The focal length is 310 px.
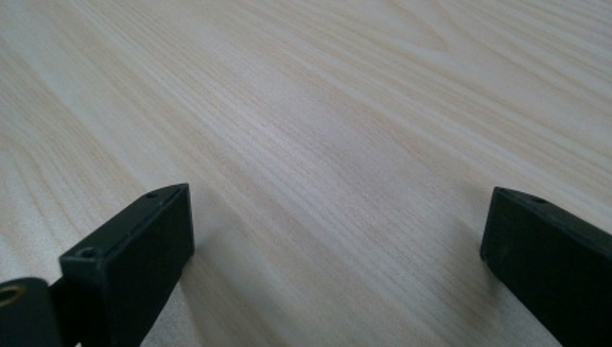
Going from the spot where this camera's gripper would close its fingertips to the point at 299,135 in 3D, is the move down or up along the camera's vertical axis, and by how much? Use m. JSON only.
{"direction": "up", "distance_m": 0.021}

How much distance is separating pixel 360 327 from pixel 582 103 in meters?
0.125

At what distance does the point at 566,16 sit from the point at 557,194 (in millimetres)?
99

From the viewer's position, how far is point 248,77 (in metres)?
0.132

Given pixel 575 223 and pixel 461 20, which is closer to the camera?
pixel 575 223

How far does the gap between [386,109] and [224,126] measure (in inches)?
2.50

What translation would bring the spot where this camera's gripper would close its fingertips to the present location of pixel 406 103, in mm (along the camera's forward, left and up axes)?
(13, -32, 34)

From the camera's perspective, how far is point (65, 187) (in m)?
0.109

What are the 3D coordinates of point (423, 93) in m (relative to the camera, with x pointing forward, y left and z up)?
(0.128, -0.048, 0.033)

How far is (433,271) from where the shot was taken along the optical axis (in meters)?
0.096

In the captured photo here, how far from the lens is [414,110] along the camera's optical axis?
0.124 m

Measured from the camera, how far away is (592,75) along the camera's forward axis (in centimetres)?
13.2

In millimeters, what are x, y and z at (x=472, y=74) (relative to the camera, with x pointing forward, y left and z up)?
(133, -71, 42)

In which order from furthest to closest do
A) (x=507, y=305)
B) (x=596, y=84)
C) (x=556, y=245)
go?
(x=596, y=84)
(x=507, y=305)
(x=556, y=245)

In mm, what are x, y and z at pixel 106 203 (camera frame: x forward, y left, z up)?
(106, 68, -10)

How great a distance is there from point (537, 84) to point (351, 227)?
0.102 m

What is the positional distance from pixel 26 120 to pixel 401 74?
0.152 metres

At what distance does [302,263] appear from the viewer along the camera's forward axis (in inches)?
3.82

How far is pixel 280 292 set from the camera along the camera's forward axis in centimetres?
9.3

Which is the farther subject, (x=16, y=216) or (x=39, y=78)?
(x=39, y=78)

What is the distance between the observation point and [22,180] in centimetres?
11.0

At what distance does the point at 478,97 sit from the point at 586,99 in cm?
4.4

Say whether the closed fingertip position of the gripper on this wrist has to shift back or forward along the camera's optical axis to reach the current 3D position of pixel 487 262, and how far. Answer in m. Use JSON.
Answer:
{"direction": "back", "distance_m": 0.018}

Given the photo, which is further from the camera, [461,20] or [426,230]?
[461,20]

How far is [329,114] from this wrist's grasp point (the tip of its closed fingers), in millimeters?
31

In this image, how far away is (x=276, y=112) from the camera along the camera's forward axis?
12.3 cm

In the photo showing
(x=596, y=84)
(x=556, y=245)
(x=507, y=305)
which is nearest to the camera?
(x=556, y=245)
